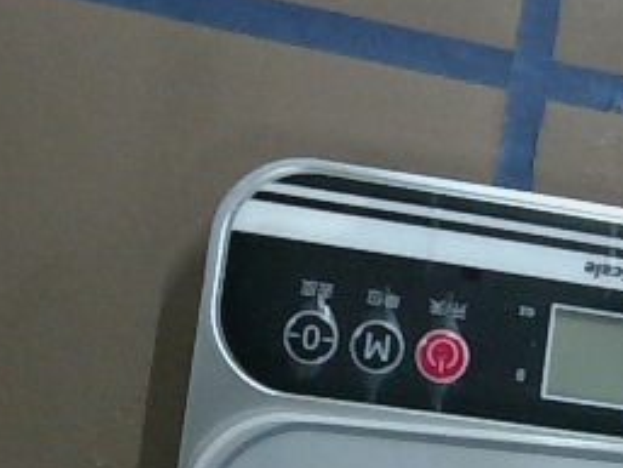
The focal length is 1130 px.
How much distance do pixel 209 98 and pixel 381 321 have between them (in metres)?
0.07

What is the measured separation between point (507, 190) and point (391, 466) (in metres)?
0.07

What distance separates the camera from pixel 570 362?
247 millimetres

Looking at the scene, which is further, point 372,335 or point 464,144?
point 464,144

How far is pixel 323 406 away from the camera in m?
0.24

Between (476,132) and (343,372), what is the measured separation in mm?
72

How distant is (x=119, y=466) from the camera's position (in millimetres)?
254

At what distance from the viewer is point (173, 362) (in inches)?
10.20

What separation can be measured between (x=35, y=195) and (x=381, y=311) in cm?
8.3

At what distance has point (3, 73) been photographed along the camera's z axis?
0.27 m

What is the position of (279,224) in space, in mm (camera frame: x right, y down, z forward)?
(-7, -2, 246)

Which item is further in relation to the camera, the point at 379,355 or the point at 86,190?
the point at 86,190

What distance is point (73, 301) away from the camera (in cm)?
25.9

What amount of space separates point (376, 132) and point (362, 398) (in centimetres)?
6.8

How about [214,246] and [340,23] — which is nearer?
[214,246]

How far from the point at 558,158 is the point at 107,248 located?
0.11 meters

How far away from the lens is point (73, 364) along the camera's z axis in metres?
0.26

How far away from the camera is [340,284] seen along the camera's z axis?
0.803 ft

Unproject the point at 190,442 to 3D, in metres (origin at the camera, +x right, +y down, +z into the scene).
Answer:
(-0.026, 0.044, 0.237)

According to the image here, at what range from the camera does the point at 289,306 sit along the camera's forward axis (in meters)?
0.24

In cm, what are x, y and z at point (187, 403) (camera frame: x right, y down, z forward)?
(-2.6, 3.6, 23.9)
